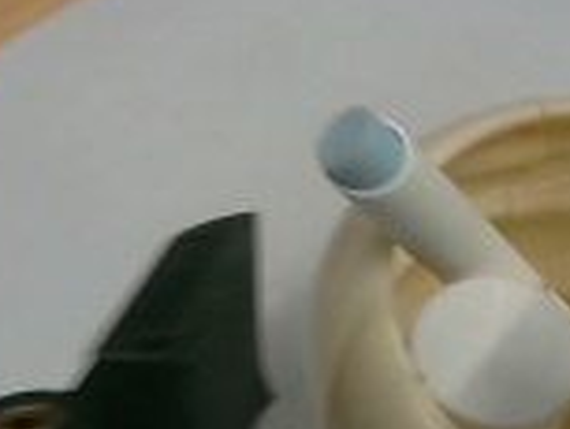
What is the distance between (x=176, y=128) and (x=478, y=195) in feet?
0.505

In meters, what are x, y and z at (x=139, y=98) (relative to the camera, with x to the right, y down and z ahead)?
(-0.050, -0.041, 0.296)

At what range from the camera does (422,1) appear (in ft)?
1.066

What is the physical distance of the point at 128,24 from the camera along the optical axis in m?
0.324

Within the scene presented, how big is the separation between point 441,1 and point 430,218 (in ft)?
0.750

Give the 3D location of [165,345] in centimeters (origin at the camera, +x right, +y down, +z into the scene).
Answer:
(-1.1, 1.2, 7.5)

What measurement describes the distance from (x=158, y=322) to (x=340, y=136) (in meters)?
0.045

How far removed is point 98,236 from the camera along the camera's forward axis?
0.258m

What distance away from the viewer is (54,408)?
72 millimetres

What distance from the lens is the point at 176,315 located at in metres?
0.080

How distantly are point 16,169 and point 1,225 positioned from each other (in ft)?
0.076

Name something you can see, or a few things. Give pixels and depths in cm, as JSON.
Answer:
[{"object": "white round-topped cylinder", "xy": [497, 352], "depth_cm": 11.5}]

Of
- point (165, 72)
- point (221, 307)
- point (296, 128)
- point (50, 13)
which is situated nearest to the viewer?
point (221, 307)

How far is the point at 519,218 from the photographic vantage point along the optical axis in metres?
0.163

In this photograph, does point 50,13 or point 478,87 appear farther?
point 50,13

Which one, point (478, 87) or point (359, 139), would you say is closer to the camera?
point (359, 139)

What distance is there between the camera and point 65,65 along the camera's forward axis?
0.309 metres

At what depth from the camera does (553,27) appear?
12.29 inches
